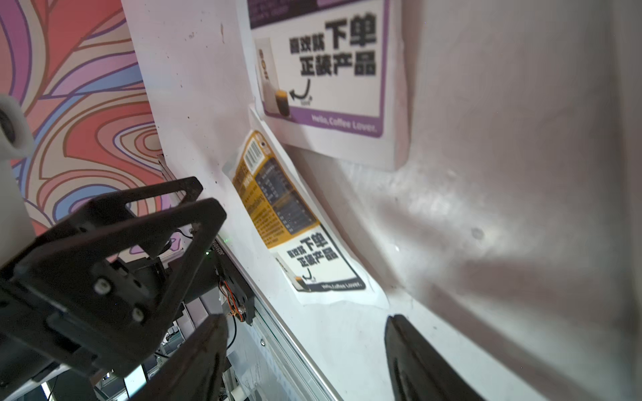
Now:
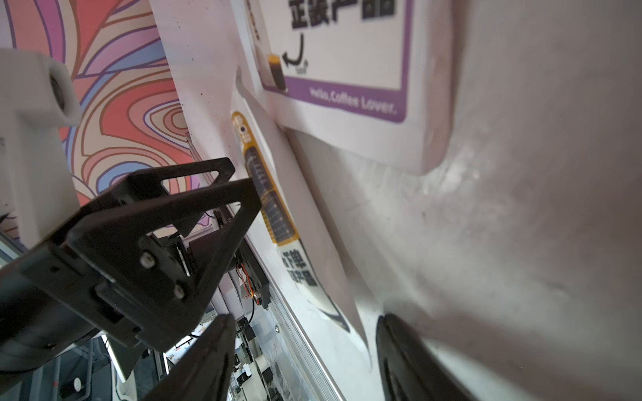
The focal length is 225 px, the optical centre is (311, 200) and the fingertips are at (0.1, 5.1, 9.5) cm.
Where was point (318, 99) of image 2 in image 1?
[319, 123]
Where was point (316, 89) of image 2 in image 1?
[317, 116]
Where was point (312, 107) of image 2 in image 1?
[314, 128]
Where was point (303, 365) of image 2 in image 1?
[292, 374]
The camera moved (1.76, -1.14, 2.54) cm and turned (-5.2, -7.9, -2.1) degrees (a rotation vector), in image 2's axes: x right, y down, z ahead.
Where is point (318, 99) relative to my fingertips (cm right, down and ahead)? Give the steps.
Match in image 1: (319, 123)
Lens distortion: small
Without the rotation = (319, 123) rotated by (5.2, 7.9, 2.1) degrees = (355, 99)
Shift in x = 355 − 318 = 37 px
Pixels from centre = 355 − 311 = 44 px
Depth = (focal length × move right − pixels from centre × move ahead) ÷ shift = (225 × 1.76 − 44 × 2.54) ÷ 37 = (396 − 111.76) ÷ 37 = 284.24 ÷ 37 = 7.7 cm
Right of the camera ≈ 0.3 cm
Down from the camera ≈ -3.2 cm
Offset = (right, down, depth) − fingertips = (0.3, -3.2, 7.7) − (0.1, 5.1, 9.5) = (0.2, -8.3, -1.8) cm
Is that point where the fingertips would close? no
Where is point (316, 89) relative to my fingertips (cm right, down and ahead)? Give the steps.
Match in image 1: (317, 116)
Lens distortion: small
Without the rotation = (317, 116) rotated by (5.2, 7.9, 2.1) degrees = (353, 91)
Shift in x = 353 − 316 = 37 px
Pixels from centre = 353 − 311 = 42 px
Depth = (focal length × move right − pixels from centre × move ahead) ÷ shift = (225 × 1.76 − 42 × 2.54) ÷ 37 = (396 − 106.68) ÷ 37 = 289.32 ÷ 37 = 7.8 cm
Right of the camera ≈ 0.2 cm
Down from the camera ≈ -3.6 cm
Offset = (right, down, depth) − fingertips = (0.2, -3.6, 7.8) − (0.1, 5.1, 9.5) = (0.1, -8.7, -1.7) cm
Is that point where the fingertips would close? no
